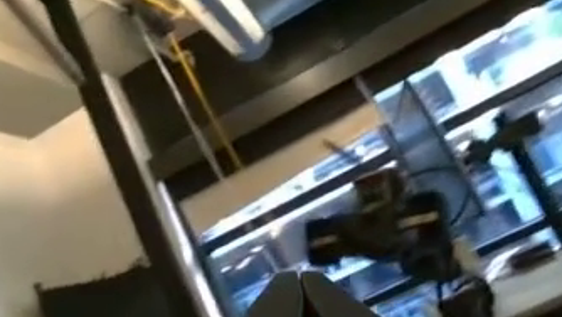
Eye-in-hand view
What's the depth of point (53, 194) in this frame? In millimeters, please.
about 3797 mm

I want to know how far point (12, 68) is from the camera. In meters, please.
about 3.44 m

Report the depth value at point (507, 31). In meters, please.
about 3.78 m

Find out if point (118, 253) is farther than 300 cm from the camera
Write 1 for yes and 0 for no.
1

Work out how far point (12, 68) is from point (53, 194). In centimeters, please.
about 91 cm

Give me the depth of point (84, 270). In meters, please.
about 3.59 m

